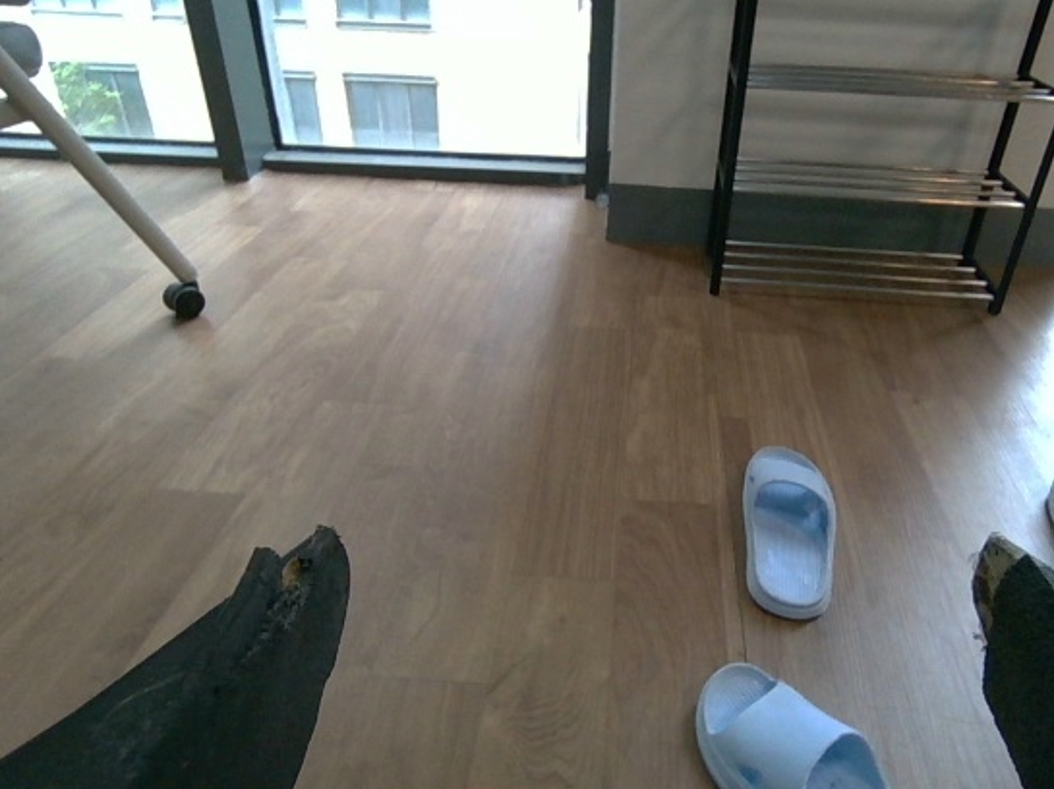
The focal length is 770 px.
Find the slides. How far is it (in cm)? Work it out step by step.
Pixel: (790, 528)
Endpoints: (745, 533), (834, 533)
Span in the image = 834 - 745 = 89 px
Physical span ≈ 8.9 cm
Depth = focal length * physical span / span in the image = 770 * 8.9 / 89 = 77.0 cm
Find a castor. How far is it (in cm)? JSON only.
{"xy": [184, 300], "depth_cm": 122.7}
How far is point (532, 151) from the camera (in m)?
1.994
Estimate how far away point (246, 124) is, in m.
1.780
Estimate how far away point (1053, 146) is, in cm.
122.1
